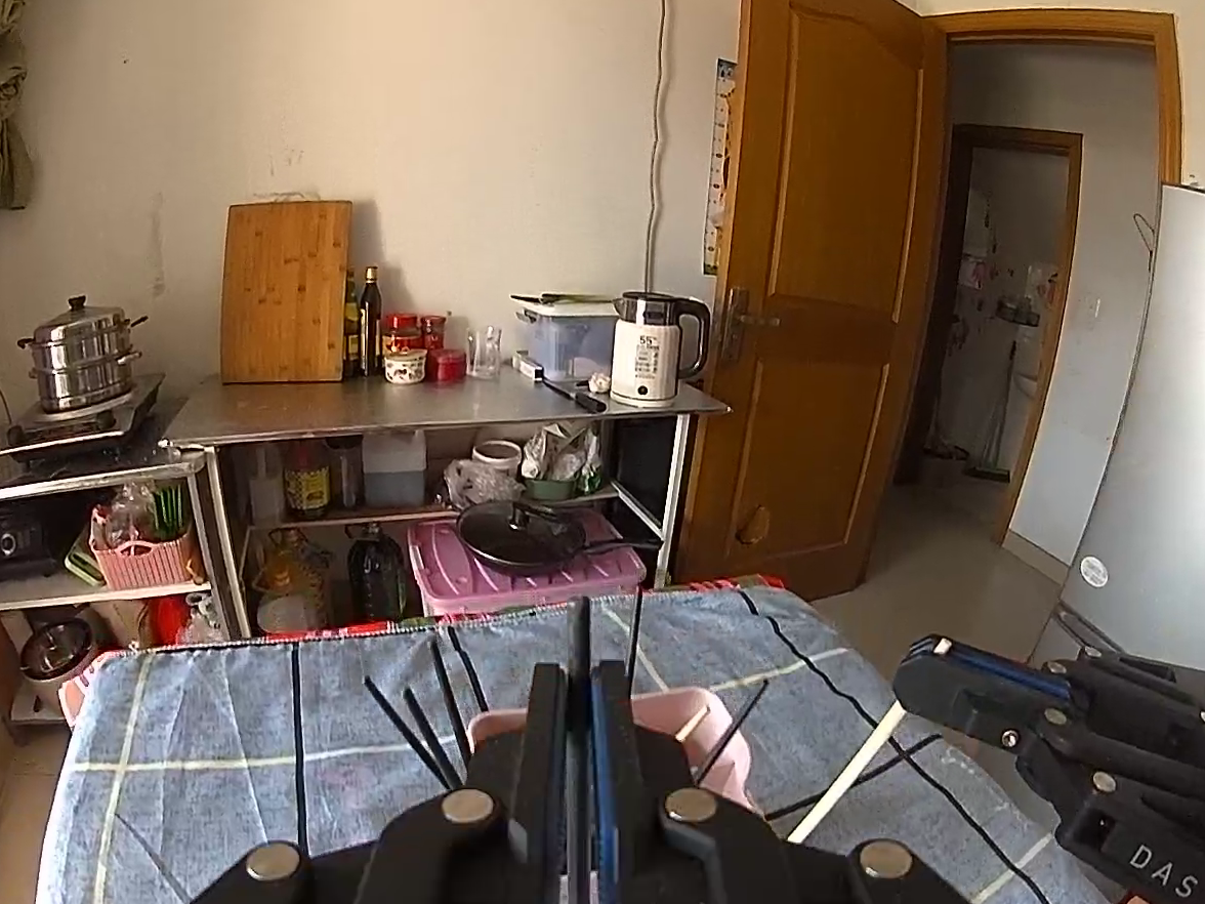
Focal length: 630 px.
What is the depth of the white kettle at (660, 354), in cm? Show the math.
Actual size ≈ 23.6 cm
Endpoints: (658, 404), (663, 294)
Size in pixels = √((663 − 658)² + (404 − 294)²) = 110 px
Distance from the camera = focal length × actual size ÷ size in pixels = 630 × 23.6 ÷ 110 = 135.2 cm
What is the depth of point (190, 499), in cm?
107.4
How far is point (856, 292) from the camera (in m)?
1.529
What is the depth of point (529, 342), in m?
1.559
